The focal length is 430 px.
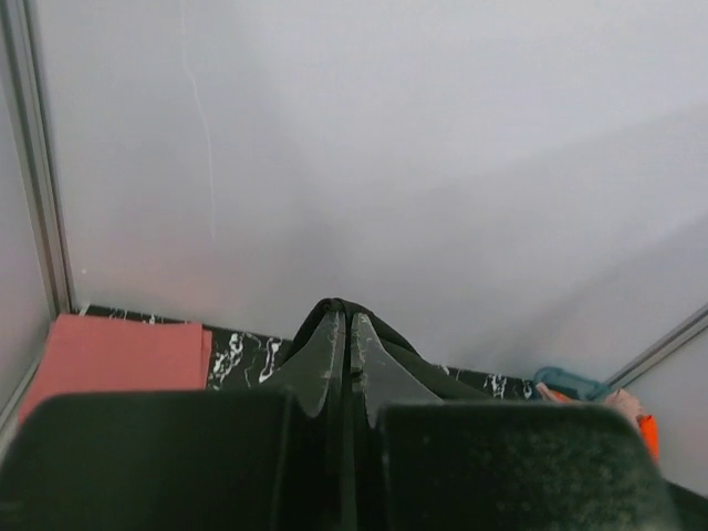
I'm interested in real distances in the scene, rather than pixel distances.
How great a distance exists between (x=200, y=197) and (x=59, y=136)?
192mm

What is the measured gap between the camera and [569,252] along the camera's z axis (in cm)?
75.3

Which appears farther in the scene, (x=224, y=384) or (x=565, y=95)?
(x=224, y=384)

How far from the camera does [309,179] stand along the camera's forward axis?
0.628 metres

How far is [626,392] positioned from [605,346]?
0.519ft

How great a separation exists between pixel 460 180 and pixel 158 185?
1.450 feet

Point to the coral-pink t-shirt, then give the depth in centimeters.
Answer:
(116, 353), 71.8 centimeters

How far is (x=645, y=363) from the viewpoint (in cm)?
96.8

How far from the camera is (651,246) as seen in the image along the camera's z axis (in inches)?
29.59

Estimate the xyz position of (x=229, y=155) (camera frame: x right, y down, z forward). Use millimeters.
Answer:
(-174, -158, 594)

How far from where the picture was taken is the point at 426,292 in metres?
0.806

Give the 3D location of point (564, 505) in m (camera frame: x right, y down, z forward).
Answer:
(0.014, 0.016, 0.029)

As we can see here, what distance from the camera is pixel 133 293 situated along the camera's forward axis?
2.537 feet

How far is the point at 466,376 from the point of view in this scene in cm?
97.5

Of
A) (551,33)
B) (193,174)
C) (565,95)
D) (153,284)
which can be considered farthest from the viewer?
(153,284)

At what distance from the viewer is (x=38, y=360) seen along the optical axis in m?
0.706

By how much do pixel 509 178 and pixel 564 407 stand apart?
661 millimetres

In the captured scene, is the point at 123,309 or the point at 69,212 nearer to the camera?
the point at 69,212
